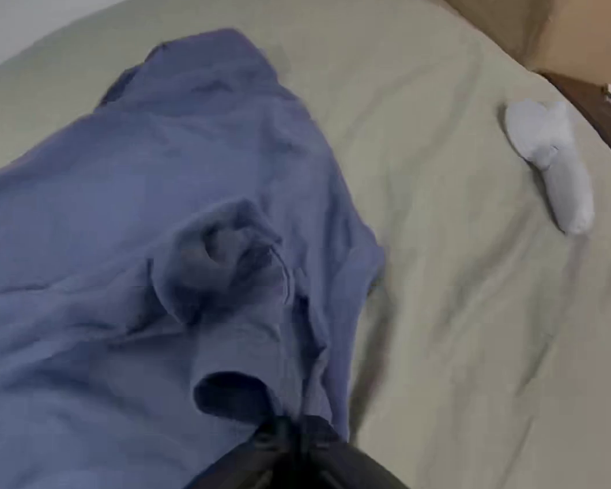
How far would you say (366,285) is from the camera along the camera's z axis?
0.567ft

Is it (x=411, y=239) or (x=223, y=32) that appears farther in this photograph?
(x=223, y=32)

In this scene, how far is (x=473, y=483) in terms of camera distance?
118mm

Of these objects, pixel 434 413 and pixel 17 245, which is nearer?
pixel 434 413

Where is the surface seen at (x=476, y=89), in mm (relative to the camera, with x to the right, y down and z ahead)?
(169, -158, 279)

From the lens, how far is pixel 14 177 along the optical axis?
0.748 ft

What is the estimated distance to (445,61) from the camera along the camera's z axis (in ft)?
1.011

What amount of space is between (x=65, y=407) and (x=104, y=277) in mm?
82

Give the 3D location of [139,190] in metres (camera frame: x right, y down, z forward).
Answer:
(-0.115, -0.040, 0.209)

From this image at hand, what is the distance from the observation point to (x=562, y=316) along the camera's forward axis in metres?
0.161

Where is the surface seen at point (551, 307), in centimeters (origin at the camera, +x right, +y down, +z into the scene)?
(15.4, 3.4, 16.4)

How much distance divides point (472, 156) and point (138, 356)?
263 millimetres

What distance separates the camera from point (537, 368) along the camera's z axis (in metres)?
0.146

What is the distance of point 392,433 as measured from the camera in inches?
5.34

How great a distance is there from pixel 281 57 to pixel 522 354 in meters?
0.332

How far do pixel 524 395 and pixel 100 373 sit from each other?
0.235 m

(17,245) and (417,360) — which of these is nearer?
(417,360)

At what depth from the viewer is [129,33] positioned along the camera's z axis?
16.49 inches

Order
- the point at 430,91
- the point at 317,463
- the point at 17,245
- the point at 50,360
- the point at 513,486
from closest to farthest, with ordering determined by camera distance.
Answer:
1. the point at 317,463
2. the point at 513,486
3. the point at 50,360
4. the point at 17,245
5. the point at 430,91

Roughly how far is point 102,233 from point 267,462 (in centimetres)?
18.8

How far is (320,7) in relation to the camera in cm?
39.6

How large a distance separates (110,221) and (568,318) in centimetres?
30.6

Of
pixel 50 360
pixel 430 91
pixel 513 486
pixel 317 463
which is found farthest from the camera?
pixel 430 91
